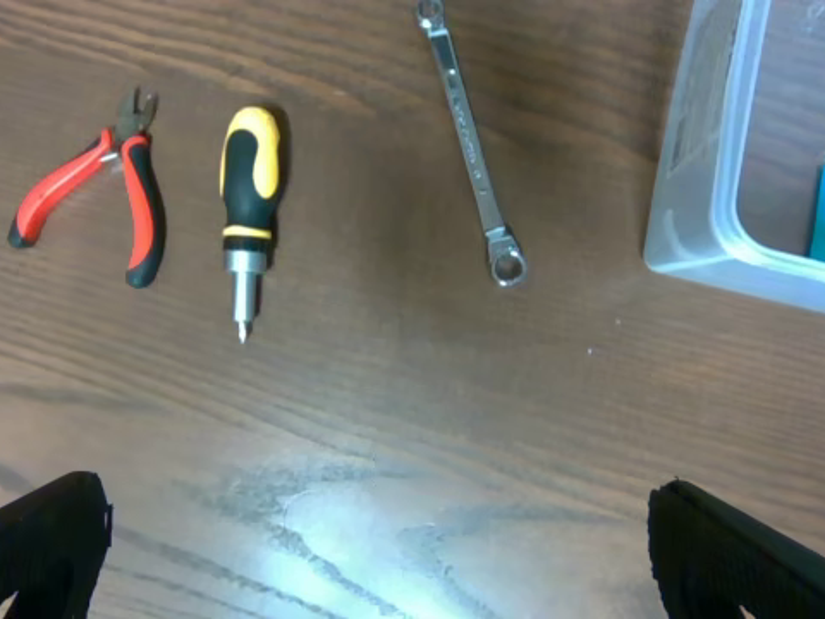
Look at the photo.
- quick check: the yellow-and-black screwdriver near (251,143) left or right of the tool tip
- For the yellow-and-black screwdriver near (251,143), it's left.
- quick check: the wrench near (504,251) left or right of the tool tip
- For the wrench near (504,251), it's right.
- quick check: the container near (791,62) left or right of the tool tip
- For the container near (791,62), it's right.
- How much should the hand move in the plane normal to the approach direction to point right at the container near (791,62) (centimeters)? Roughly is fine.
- Go 22 cm right and 6 cm up.
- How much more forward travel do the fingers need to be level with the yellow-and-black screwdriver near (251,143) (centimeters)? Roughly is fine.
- Something like 22 cm.
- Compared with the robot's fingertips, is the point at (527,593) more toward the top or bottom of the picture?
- The point at (527,593) is closer to the bottom edge than the robot's fingertips.
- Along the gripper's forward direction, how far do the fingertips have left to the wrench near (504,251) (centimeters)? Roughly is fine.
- 20 cm forward.
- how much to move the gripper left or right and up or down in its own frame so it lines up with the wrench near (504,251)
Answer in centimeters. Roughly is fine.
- Go 6 cm right and 3 cm down.
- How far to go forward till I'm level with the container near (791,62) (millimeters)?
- Close to 255 mm.
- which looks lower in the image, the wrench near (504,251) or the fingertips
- The fingertips are lower in the image.
